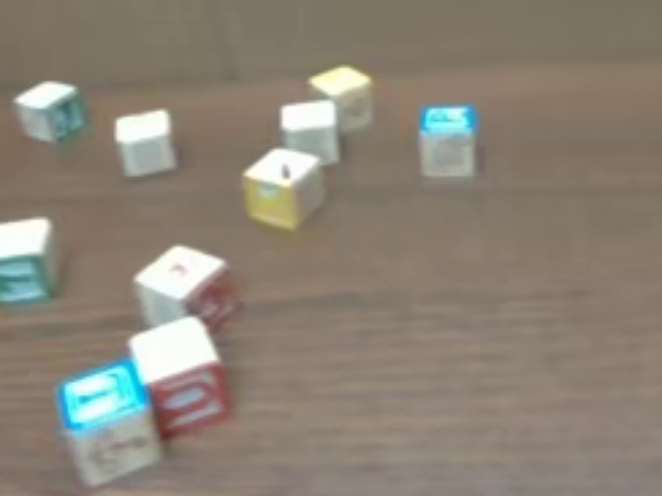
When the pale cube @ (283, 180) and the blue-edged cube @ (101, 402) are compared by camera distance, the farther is the pale cube.
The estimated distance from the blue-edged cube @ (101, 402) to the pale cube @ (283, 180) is 162 mm.
